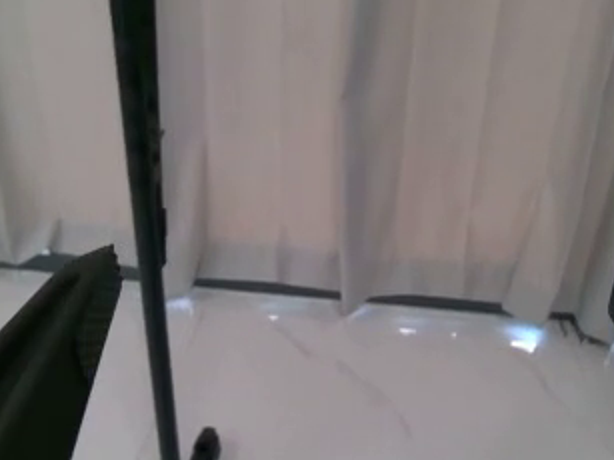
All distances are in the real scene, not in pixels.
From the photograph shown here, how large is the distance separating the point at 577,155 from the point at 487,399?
50.5 centimetres

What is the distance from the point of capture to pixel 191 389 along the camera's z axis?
1.19 meters

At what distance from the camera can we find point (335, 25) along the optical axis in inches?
49.18

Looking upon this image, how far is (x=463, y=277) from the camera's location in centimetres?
145.2

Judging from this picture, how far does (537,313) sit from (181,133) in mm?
849

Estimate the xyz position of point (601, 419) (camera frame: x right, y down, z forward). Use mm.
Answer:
(547, 352, 1167)

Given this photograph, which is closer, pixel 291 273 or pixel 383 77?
pixel 383 77

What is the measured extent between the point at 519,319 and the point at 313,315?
0.46 meters

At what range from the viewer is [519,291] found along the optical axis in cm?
140.5

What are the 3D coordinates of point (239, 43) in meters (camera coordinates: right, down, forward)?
(-0.130, -0.359, 1.286)

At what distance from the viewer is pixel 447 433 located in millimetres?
1116

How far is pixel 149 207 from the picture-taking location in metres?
0.57

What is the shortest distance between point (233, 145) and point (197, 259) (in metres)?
0.27

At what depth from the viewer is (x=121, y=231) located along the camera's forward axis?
4.787ft

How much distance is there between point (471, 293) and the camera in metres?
1.46

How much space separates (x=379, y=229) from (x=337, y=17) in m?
0.44

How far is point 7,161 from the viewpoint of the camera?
4.723 feet

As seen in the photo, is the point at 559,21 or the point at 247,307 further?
the point at 247,307

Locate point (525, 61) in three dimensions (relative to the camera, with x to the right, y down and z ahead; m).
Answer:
(0.416, -0.320, 1.254)

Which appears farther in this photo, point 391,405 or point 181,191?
point 181,191

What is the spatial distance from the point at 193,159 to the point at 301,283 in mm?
364
